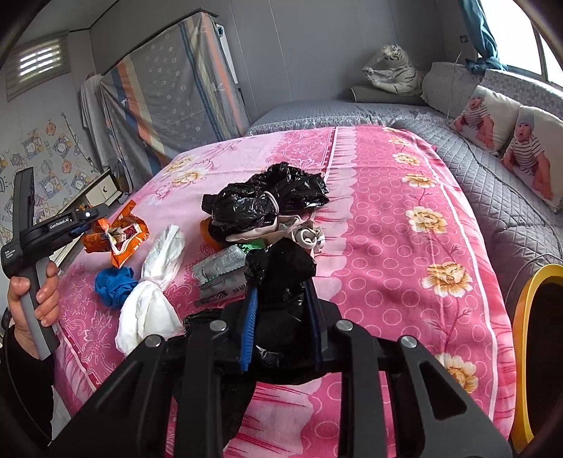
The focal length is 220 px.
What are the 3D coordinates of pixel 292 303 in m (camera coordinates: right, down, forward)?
(0.005, 0.037, 0.103)

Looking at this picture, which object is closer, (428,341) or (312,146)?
(428,341)

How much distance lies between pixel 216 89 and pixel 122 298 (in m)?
1.87

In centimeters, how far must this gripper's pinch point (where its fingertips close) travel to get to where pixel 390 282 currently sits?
9.2

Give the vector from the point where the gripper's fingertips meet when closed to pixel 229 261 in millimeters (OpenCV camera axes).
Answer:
(-42, -12, 34)

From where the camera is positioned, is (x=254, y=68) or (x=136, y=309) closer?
(x=136, y=309)

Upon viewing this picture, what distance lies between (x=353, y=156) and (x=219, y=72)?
67.96 inches

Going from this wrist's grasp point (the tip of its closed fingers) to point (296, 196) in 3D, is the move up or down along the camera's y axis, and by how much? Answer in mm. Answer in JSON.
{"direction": "up", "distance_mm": 72}

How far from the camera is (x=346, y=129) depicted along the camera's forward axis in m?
0.47

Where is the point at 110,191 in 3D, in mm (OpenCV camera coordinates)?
(-2322, -505, 2232)

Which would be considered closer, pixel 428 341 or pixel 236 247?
pixel 428 341

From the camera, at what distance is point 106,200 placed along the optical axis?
7.115 ft

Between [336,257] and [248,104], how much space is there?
232.7 centimetres

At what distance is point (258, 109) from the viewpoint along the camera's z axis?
206.8cm

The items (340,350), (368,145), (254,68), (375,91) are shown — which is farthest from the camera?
(254,68)

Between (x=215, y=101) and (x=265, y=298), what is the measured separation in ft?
6.35

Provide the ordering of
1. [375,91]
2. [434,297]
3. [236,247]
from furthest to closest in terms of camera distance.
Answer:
1. [375,91]
2. [236,247]
3. [434,297]

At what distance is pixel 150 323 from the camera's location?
14.1 cm

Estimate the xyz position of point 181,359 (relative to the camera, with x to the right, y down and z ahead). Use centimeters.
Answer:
(-3.7, 4.8, 6.3)

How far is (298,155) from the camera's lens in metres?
0.41

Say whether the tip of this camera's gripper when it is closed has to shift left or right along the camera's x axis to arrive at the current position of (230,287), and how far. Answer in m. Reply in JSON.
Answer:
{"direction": "left", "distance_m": 0.039}

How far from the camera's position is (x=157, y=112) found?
165.8 centimetres

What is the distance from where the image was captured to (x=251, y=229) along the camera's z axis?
21.8 centimetres

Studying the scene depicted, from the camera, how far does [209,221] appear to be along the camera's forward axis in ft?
0.79

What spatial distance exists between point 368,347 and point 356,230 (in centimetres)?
16.9

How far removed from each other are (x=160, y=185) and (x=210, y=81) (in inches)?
60.65

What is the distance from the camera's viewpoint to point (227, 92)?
5.046ft
